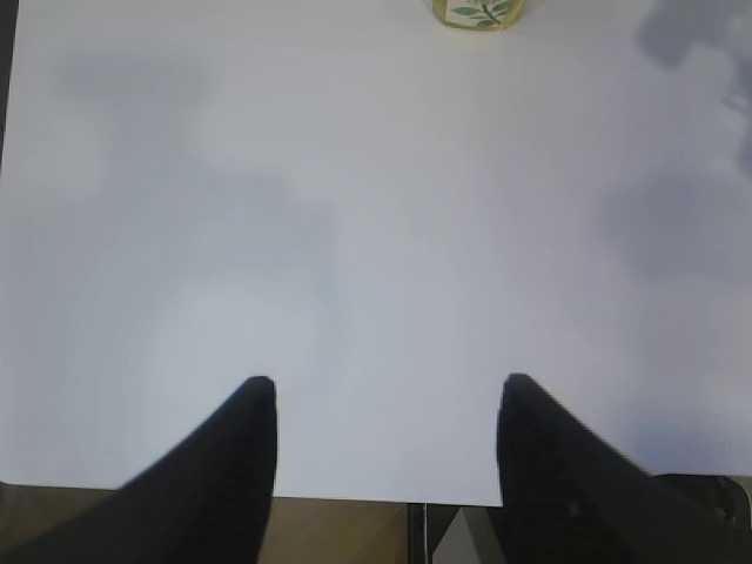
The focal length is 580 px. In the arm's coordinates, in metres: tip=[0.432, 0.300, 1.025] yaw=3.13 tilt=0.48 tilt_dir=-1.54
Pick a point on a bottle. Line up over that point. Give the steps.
Bottle: pixel (487, 20)
Spot straight below the gripper: (389, 355)
Offset right in the image ≈ 0.062 m
Offset up in the image ≈ 0.219 m
Image right, in the arm's axes = (cos(yaw), sin(yaw)) = (cos(3.13), sin(3.13)) = (-1.000, 0.012)
Image up, in the arm's axes = (-sin(yaw), cos(yaw)) = (-0.012, -1.000)
Move = offset right × image right + offset up × image up = 0.062 × (-1.000, 0.012) + 0.219 × (-0.012, -1.000) = (-0.065, -0.218) m
New position = tip + move = (0.432, 0.300) + (-0.065, -0.218) = (0.367, 0.082) m
Distance to move = √((-0.065)² + (-0.218)²) = 0.227 m
Lined up already (within 0.02 m)? 0.227 ≥ 0.02, so no
